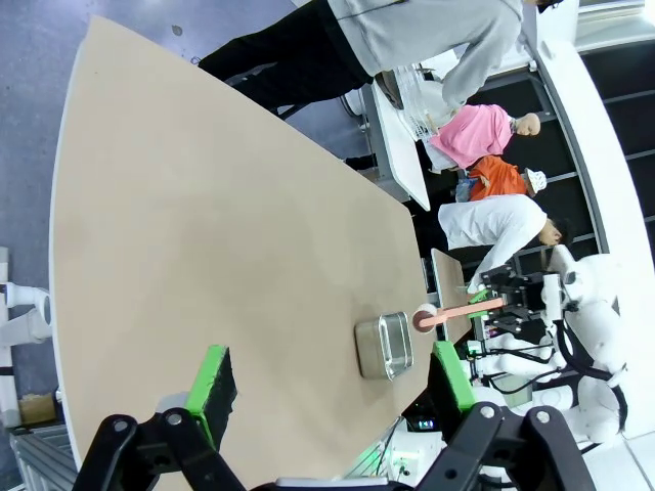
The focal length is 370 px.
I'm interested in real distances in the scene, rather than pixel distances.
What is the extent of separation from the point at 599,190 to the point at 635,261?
2.987 ft

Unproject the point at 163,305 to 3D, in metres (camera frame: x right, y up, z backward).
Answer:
(-0.154, -0.051, -0.326)

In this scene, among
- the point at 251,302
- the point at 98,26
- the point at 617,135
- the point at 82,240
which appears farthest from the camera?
the point at 617,135

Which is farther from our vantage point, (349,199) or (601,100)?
(601,100)

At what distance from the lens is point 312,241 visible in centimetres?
61.7

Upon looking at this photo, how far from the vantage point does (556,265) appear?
57.0 cm

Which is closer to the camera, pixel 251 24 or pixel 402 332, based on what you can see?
pixel 402 332

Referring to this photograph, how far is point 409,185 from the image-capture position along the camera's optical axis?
151.8 centimetres

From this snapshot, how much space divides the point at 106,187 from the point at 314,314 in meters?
0.364

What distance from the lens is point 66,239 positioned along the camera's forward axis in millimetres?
248

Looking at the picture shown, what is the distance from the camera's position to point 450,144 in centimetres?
253.9

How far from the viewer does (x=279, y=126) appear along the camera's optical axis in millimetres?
606

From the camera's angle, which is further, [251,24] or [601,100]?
[601,100]

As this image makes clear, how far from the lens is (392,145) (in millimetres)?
1405

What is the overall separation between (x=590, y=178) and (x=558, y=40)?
1841mm

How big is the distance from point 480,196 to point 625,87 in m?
2.862

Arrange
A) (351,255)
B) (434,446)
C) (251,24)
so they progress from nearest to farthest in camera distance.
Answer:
(351,255), (434,446), (251,24)

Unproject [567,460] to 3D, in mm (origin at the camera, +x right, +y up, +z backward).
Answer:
(65, -57, -74)

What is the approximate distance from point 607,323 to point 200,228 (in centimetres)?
71.7

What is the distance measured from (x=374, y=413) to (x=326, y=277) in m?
0.290

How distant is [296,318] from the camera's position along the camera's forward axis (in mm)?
521

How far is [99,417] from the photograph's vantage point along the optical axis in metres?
0.235

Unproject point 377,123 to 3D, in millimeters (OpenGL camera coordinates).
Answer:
(197, 497, -1379)
